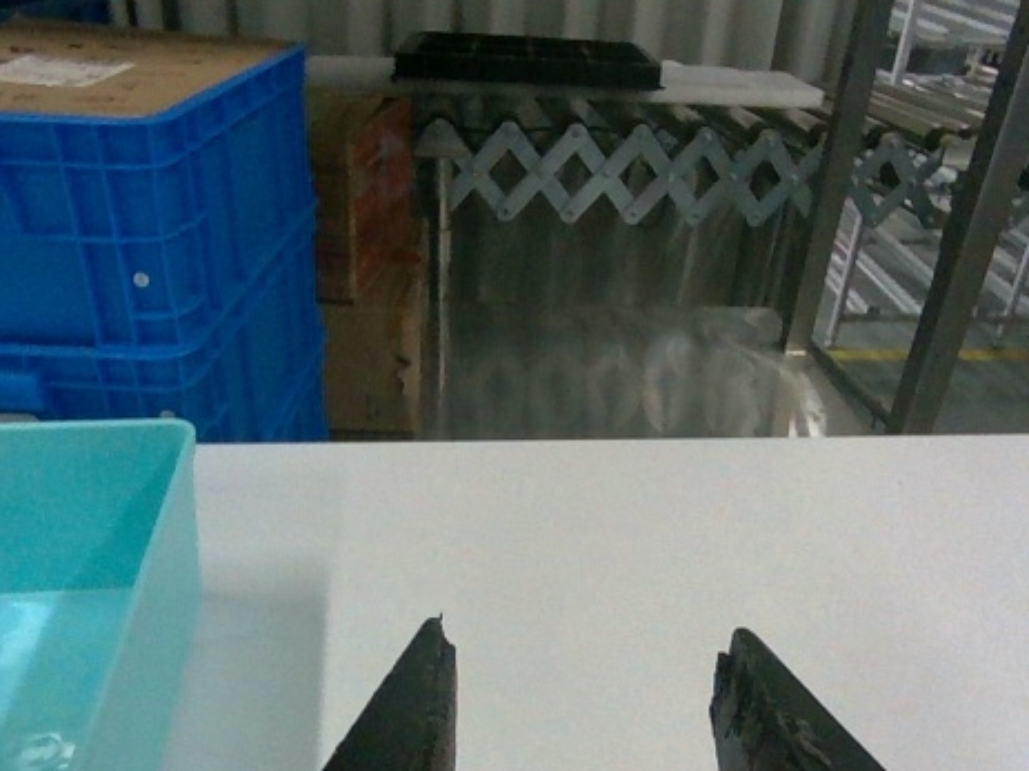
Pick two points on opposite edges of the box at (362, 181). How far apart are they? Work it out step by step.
Actual size ≈ 21.8 cm
Edge pixels: (358, 96), (367, 285)
Apparent size = √((367 - 358)² + (285 - 96)²) = 189 px
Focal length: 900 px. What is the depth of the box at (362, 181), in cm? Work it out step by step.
Distance from the camera = focal length · actual size / apparent size = 900 · 21.8 / 189 = 103.8 cm
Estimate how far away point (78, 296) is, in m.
0.613
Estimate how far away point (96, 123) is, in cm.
54.7
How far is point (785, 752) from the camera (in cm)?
7.8
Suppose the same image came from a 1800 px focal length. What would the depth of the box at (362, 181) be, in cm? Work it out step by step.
Distance from the camera = focal length · actual size / apparent size = 1800 · 21.8 / 189 = 207.6 cm
